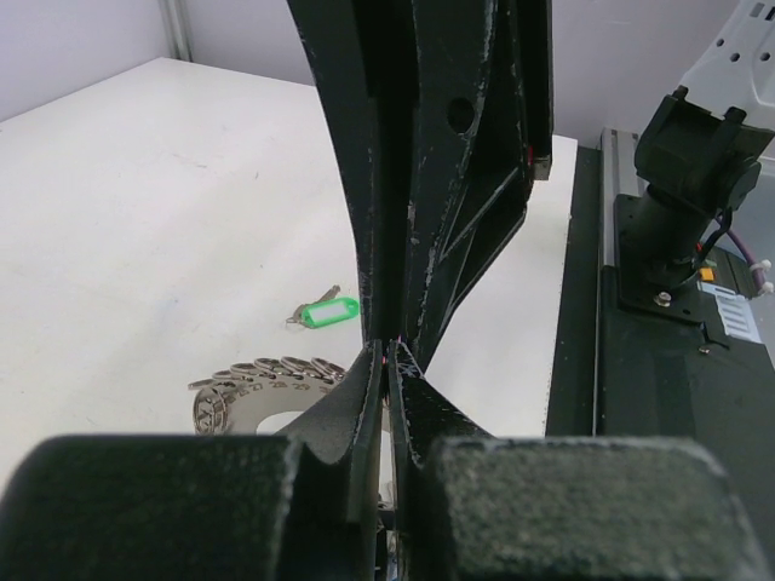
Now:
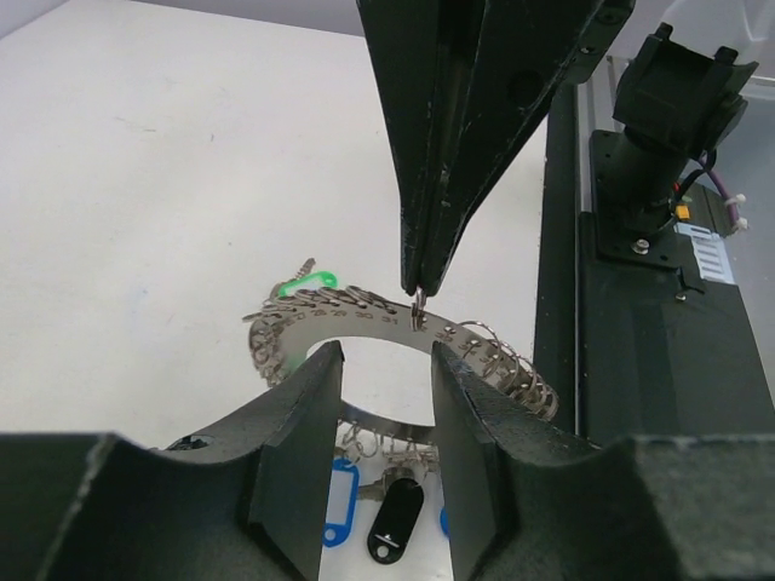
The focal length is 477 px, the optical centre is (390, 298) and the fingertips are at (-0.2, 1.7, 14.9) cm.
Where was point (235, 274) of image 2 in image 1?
[262, 293]
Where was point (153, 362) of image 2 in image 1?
[175, 364]
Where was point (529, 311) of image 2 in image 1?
[548, 354]
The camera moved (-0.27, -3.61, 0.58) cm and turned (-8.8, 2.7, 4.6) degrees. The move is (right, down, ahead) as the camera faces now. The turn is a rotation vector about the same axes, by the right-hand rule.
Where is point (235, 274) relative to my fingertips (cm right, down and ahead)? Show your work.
Same point in image 1: (262, 293)
Lens distortion: small
Without the rotation = (262, 293) rotated by (8.8, -2.7, -4.6) degrees = (233, 230)
Shift in y = 230 - 274 = -44 px
Pixels from centre = 230 - 298 = -68 px
Depth = (focal length · move down - pixels from centre · move ahead) / shift = (477 · (-3.61) - (-68) · 0.58) / (-44) = (-1721.97 - (-39.44)) / (-44) = -1682.53 / (-44) = 38.2 cm
Right of the camera = (x - centre x) · depth / focal length = (235 - 390) · 38.2 / 477 = -12.4 cm
Down from the camera = (y - centre y) · depth / focal length = (274 - 298) · 38.2 / 477 = -1.9 cm
Offset = (right, down, depth) - fingertips = (-12.4, -1.9, 38.2) - (-0.2, 1.7, 14.9) = (-12.2, -3.6, 23.3) cm
Between the fingers? no
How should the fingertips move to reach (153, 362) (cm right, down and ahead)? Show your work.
Same point in image 1: (175, 364)
Lens distortion: small
Without the rotation = (175, 364) rotated by (8.8, -2.7, -4.6) degrees = (153, 309)
Shift in y = 309 - 362 = -53 px
Pixels from centre = 309 - 298 = 11 px
Depth = (focal length · move down - pixels from centre · move ahead) / shift = (477 · (-3.61) - 11 · 0.58) / (-53) = (-1721.97 - 6.38) / (-53) = -1728.35 / (-53) = 32.6 cm
Right of the camera ≈ -16.4 cm
Down from the camera ≈ 4.4 cm
Offset = (right, down, depth) - fingertips = (-16.4, 4.4, 32.6) - (-0.2, 1.7, 14.9) = (-16.2, 2.7, 17.7) cm
Between the fingers? no
